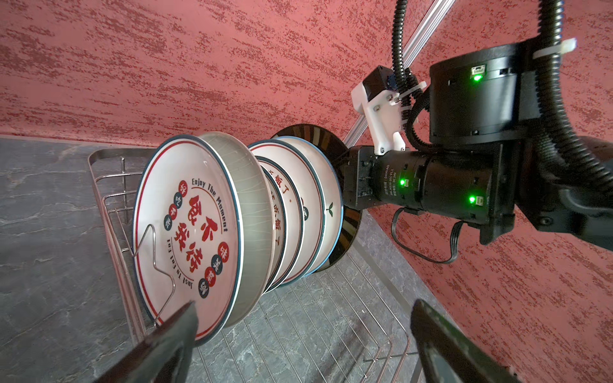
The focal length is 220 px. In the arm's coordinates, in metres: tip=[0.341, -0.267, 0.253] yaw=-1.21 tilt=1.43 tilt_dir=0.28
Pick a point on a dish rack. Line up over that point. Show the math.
Dish rack: at (326, 329)
Spot straight below the gripper: below the image
Offset right in the image: about 0.175 m
Offset up in the image: about 0.118 m
Image right, in the arm's axes = (cos(yaw), sin(yaw)) = (cos(-1.21), sin(-1.21)) = (0.353, -0.936)
Image up, in the arm's axes = (-sin(yaw), cos(yaw)) = (0.936, 0.353)
Move = offset right * image right + offset up * image up = 0.175 * (0.353, -0.936) + 0.118 * (0.936, 0.353) = (0.172, -0.122) m
New position = tip + move = (0.341, -0.267) + (0.172, -0.122) = (0.513, -0.389) m
Length of the move = sqrt(0.172^2 + (-0.122)^2) = 0.211 m
Already lined up (within 0.02 m)? 0.211 >= 0.02, so no
